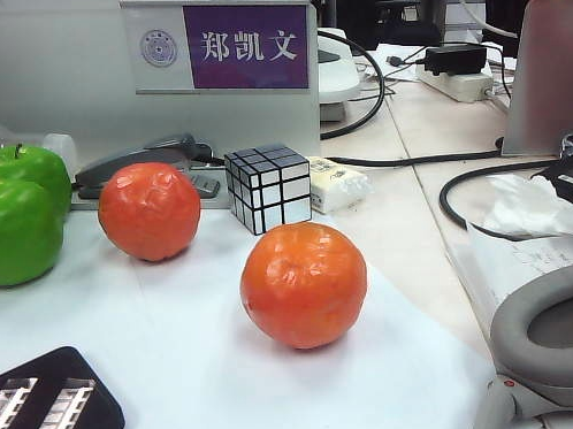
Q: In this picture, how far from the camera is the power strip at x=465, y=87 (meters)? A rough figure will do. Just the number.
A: 0.78
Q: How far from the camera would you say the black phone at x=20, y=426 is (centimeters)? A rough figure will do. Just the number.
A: 27
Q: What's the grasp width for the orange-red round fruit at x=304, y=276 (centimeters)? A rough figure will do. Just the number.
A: 7
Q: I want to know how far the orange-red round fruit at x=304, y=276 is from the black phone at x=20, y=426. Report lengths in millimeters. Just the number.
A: 165
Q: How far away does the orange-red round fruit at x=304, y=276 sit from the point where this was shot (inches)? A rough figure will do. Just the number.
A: 11
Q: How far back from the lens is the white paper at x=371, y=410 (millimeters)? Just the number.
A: 285
